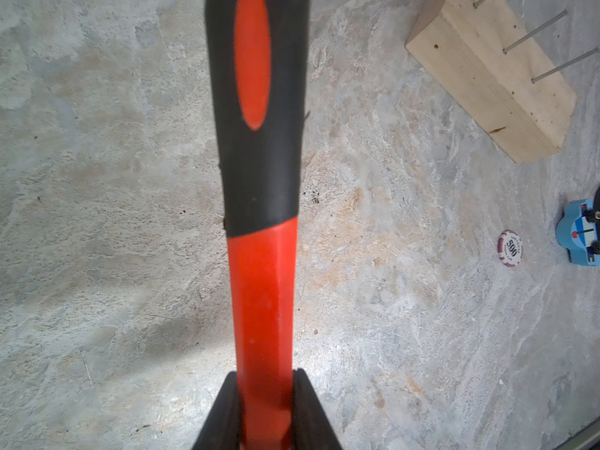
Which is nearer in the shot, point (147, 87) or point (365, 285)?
point (147, 87)

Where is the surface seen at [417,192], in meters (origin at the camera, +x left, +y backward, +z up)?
(-0.117, -0.276, 0.030)

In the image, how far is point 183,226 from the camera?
0.175 m

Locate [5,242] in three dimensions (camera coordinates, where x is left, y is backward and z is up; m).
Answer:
(0.180, -0.130, -0.010)

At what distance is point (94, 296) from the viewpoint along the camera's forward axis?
148mm

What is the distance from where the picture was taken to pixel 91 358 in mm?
144

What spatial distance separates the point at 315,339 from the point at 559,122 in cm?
34.8

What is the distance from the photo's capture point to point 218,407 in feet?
0.227

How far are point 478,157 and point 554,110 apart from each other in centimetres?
8.5

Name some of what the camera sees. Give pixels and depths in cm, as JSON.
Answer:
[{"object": "poker chip", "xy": [509, 249], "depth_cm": 32.6}]

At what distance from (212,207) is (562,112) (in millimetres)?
395

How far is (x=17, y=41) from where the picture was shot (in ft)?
0.465

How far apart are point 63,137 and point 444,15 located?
0.332 meters

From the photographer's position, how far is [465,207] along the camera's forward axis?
0.305 m

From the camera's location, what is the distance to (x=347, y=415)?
22.1 centimetres

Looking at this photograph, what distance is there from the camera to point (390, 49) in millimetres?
276

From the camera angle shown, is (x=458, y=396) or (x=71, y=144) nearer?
(x=71, y=144)

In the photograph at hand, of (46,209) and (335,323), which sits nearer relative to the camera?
(46,209)
